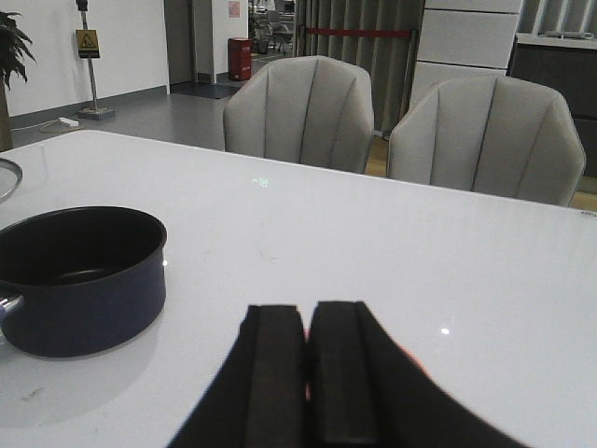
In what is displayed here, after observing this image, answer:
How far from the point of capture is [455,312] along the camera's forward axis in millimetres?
535

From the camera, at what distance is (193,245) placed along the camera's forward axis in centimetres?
64.9

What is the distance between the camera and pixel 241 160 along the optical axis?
99.7cm

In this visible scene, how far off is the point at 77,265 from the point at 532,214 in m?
0.715

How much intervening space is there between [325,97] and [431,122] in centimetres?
33.6

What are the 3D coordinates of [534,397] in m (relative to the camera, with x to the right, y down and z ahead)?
(0.217, 0.168, 0.423)

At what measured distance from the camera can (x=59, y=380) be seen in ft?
1.351

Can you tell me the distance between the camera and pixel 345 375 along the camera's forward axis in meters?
0.086

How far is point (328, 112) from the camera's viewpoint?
4.633 feet

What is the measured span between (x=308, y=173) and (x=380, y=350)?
2.808 ft

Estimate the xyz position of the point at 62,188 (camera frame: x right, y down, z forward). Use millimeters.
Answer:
(-410, -44, 811)

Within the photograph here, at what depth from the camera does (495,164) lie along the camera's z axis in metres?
1.263

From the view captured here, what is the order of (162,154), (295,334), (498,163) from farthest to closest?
1. (498,163)
2. (162,154)
3. (295,334)

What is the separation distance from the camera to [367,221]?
746 mm

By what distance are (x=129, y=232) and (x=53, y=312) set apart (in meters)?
0.162

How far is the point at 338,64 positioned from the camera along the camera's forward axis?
1435mm

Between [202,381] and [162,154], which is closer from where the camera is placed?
[202,381]

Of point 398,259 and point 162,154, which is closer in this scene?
point 398,259

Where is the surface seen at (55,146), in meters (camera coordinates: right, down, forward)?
(-0.523, -0.146, 1.008)

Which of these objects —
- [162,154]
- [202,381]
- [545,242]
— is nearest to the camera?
[202,381]

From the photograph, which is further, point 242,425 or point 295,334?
point 295,334

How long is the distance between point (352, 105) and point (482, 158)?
0.396 m

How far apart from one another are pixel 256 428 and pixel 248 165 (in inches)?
35.71
